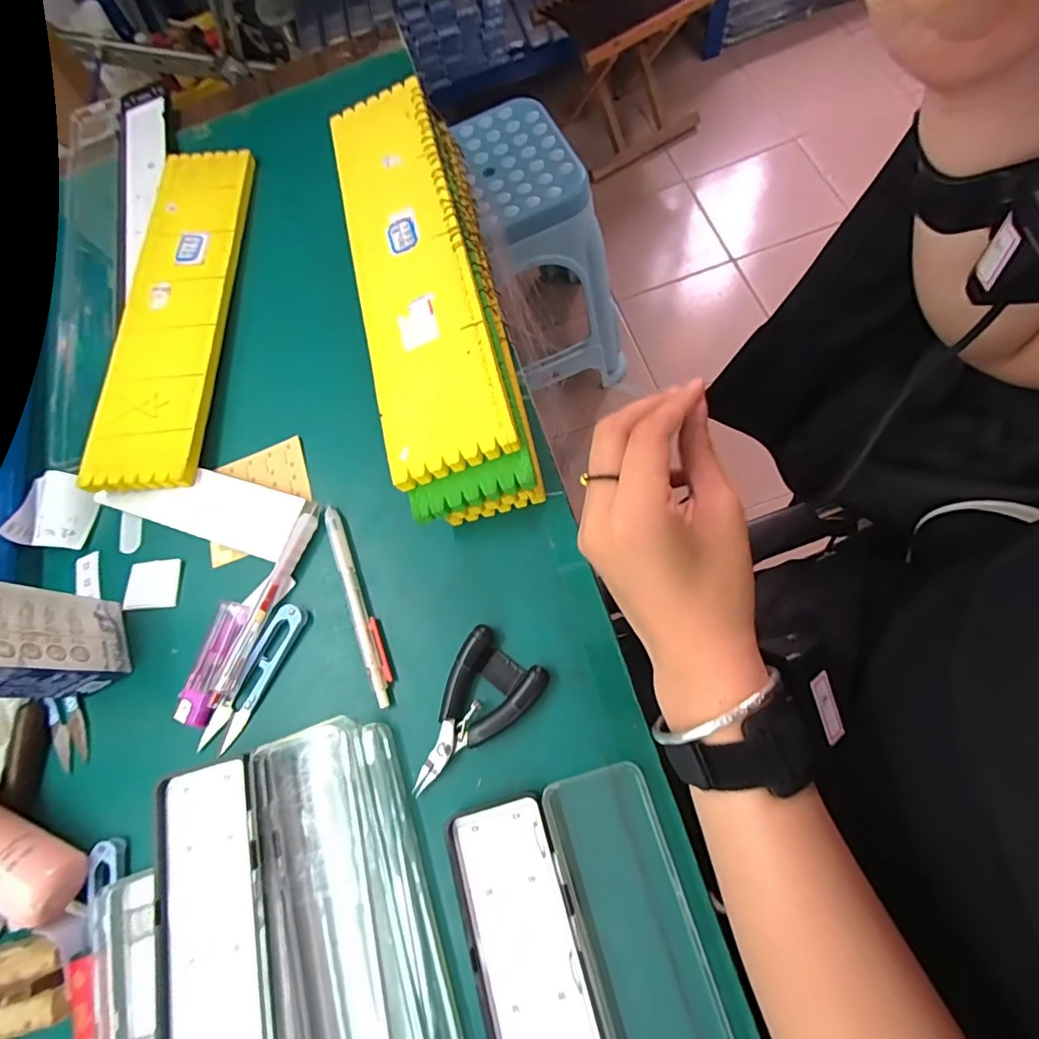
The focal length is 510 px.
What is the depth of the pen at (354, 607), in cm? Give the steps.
Edge pixels: (329, 506), (386, 708)
Real span parallel to the image plane ≈ 13.7 cm
Span in pixels = sqrt((386 - 329)^2 + (708 - 506)^2) = 210 px
Depth = focal length * real span / span in pixels = 510 * 13.7 / 210 = 33.3 cm
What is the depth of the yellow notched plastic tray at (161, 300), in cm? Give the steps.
Edge pixels: (227, 150), (135, 491)
Real span parallel to the image plane ≈ 29.6 cm
Span in pixels = sqrt((227 - 135)^2 + (491 - 150)^2) = 353 px
Depth = focal length * real span / span in pixels = 510 * 29.6 / 353 = 42.8 cm
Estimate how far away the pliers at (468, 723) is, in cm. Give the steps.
Edge pixels: (515, 660), (413, 795)
Real span parallel to the image plane ≈ 9.7 cm
Span in pixels = sqrt((515 - 413)^2 + (795 - 660)^2) = 169 px
Depth = focal length * real span / span in pixels = 510 * 9.7 / 169 = 29.3 cm
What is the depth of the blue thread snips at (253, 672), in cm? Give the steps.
Edge pixels: (292, 603), (203, 750)
Real span parallel to the image plane ≈ 11.2 cm
Span in pixels = sqrt((292 - 203)^2 + (750 - 603)^2) = 172 px
Depth = focal length * real span / span in pixels = 510 * 11.2 / 172 = 33.2 cm
